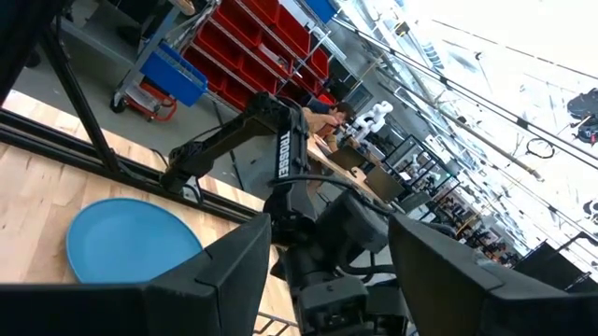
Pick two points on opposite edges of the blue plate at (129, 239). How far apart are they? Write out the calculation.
True size: about 25.0 cm
Edges: (66, 242), (196, 238)
Size in pixels = sqrt((196 - 66)^2 + (242 - 238)^2) = 130 px
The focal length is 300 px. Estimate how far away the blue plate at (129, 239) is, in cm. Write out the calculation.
Distance = focal length * true size / size in pixels = 300 * 25.0 / 130 = 57.7 cm
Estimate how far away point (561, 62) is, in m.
3.366
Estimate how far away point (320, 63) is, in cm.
463.6
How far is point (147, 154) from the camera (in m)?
0.829
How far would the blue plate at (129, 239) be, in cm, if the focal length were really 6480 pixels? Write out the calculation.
Distance = focal length * true size / size in pixels = 6480 * 25.0 / 130 = 1246.2 cm
